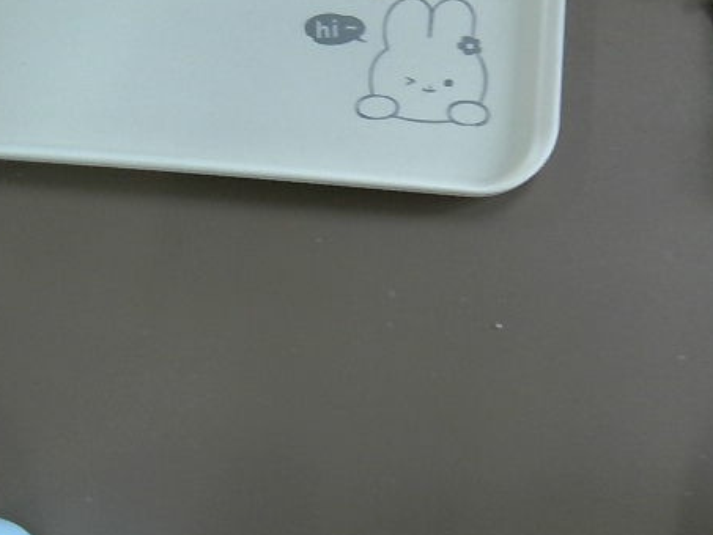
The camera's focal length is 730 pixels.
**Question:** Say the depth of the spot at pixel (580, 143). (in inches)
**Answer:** approx. 12.6in

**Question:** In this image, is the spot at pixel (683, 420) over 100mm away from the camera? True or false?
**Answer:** true

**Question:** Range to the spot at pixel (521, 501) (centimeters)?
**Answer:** approx. 28.7cm

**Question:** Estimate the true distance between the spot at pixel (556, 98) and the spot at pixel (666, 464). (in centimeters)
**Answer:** approx. 15.9cm

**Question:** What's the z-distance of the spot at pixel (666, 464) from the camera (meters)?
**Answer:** approx. 0.284m

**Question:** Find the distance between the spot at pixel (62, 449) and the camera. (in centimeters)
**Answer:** approx. 31.3cm

